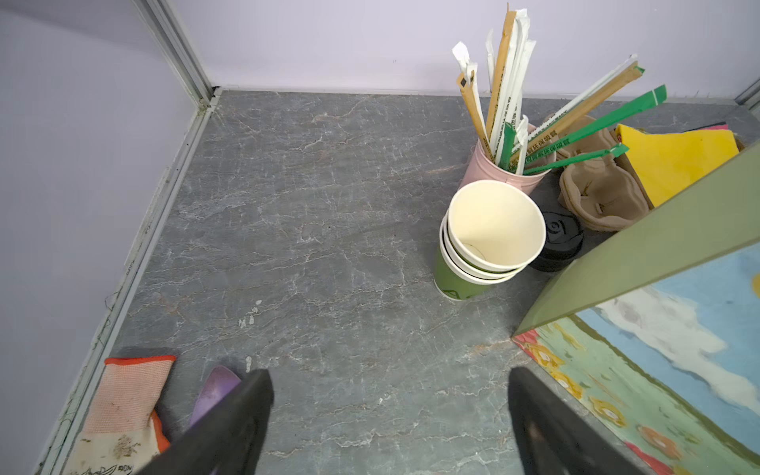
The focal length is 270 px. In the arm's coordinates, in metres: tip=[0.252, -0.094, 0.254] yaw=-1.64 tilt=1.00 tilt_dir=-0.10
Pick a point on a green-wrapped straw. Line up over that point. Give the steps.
Green-wrapped straw: pixel (647, 101)
Going straight down, the gripper lands at: (372, 400)
Gap right in the image ≈ 0.254 m
Gap up in the image ≈ 0.221 m
Image right, in the arm's axes = (cos(yaw), sin(yaw)) = (cos(-1.64), sin(-1.64)) = (-0.069, -0.998)
Image up, in the arm's axes = (-sin(yaw), cos(yaw)) = (0.998, -0.069)
Move = gap right · image right + gap up · image up = 0.254 · (-0.069, -0.998) + 0.221 · (0.998, -0.069) = (0.203, -0.269) m
New position = tip + move = (0.252, -0.094) + (0.203, -0.269) = (0.455, -0.363) m
Distance to move = √(0.203² + (-0.269)²) = 0.337 m
Lined up before the move (within 0.02 m)? 0.337 ≥ 0.02, so no
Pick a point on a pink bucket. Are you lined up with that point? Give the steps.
Pink bucket: pixel (481, 169)
Going straight down, the gripper lands at: (372, 400)
Gap right in the image ≈ 0.133 m
Gap up in the image ≈ 0.232 m
Image right, in the arm's axes = (cos(yaw), sin(yaw)) = (cos(-1.64), sin(-1.64)) = (-0.069, -0.998)
Image up, in the arm's axes = (-sin(yaw), cos(yaw)) = (0.998, -0.069)
Move = gap right · image right + gap up · image up = 0.133 · (-0.069, -0.998) + 0.232 · (0.998, -0.069) = (0.222, -0.149) m
New position = tip + move = (0.252, -0.094) + (0.222, -0.149) = (0.474, -0.243) m
Distance to move = √(0.222² + (-0.149)²) = 0.267 m
Lined up (within 0.02 m)? 0.267 ≥ 0.02, so no
